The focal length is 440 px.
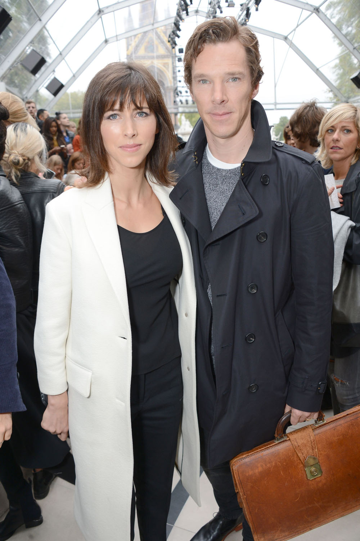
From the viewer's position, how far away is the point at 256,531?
4.85 ft

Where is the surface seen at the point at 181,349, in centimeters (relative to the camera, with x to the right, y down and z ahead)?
(1, 29, 161)

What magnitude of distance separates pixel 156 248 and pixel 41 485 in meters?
1.64

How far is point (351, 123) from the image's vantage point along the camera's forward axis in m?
2.38

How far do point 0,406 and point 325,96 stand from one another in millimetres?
14699

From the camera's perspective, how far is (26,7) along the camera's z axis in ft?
28.3

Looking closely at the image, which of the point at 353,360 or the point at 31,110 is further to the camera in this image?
the point at 31,110

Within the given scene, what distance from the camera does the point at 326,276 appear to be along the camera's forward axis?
1.45m

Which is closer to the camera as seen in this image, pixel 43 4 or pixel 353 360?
pixel 353 360

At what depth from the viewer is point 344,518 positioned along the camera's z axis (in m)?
2.12

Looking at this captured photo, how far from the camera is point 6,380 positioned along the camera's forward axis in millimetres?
1175

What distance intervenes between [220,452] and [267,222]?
2.74 ft

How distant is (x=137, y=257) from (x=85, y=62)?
1354 cm

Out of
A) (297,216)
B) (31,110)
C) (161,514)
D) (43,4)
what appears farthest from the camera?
(43,4)

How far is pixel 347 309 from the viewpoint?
2.19 m

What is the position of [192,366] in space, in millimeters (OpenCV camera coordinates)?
(43, 337, 1540)

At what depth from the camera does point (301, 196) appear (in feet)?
4.55

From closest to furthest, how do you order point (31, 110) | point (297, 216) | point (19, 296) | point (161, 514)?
point (297, 216), point (161, 514), point (19, 296), point (31, 110)

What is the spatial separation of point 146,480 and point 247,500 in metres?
0.40

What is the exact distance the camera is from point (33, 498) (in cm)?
215

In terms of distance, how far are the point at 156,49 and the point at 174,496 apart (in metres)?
15.0

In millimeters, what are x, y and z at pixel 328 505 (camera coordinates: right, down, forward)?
(502, 795, 1493)

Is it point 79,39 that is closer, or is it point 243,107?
point 243,107
